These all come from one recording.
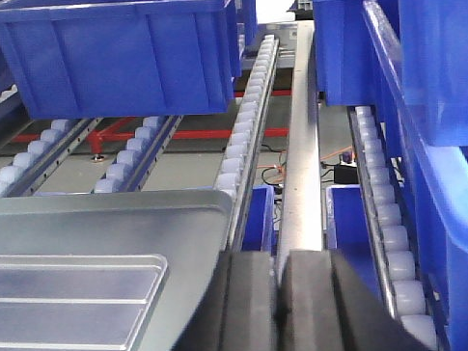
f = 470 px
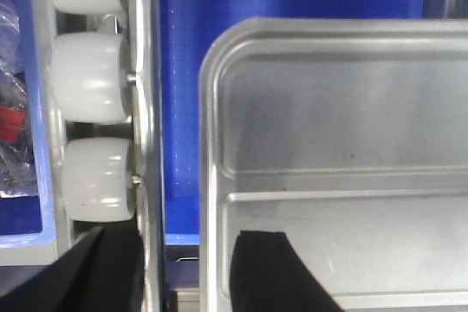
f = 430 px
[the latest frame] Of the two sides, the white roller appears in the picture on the left.
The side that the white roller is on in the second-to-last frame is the right.
